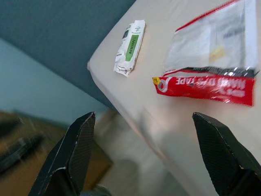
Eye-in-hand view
Depth estimate for the red wrapper at column 206, row 86, please. Round it.
0.20 metres
Is it the case that the spot at column 73, row 154 lies farther from the camera than the spot at column 241, row 13? Return a boolean.
False
Measure how far the spot at column 132, row 100 and the spot at column 45, row 8 are from each other. Round it.
0.28 metres
Depth estimate for the spot at column 45, row 8, please. Round it.
0.36 metres
Estimate the distance that separates the spot at column 73, row 154 and the red wrapper at column 206, row 86. Round it.
0.18 metres
Could you figure out which of the spot at column 132, row 100 and the spot at column 179, row 90 is farther away?
The spot at column 132, row 100
